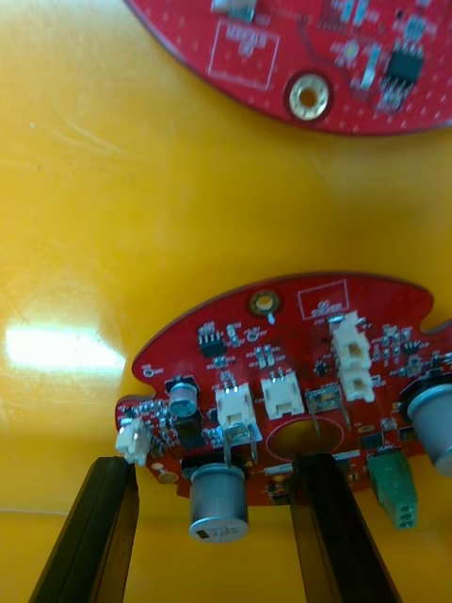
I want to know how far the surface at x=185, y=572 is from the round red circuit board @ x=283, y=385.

approximately 8.7 cm

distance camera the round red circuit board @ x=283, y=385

approximately 8.4 cm

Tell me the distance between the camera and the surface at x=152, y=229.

approximately 8.3 cm

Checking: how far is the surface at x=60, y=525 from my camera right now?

approximately 12.6 cm

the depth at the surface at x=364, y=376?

approximately 7.6 cm

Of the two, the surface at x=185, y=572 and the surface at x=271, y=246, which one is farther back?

the surface at x=185, y=572

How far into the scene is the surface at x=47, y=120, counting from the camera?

approximately 7.3 cm

